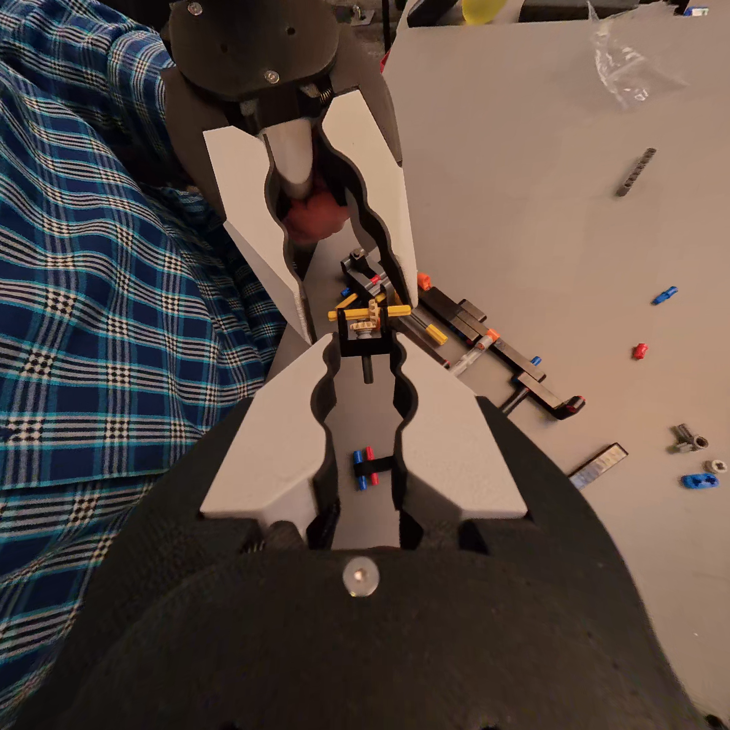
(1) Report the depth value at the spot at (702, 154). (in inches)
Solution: 10.5
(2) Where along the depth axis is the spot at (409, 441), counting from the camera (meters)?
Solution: 0.078
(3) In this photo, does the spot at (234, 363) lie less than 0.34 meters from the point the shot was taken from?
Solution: yes
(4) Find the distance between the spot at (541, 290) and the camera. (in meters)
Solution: 0.235
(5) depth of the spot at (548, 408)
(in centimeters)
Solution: 19.8
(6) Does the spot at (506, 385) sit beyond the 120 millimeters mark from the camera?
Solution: yes
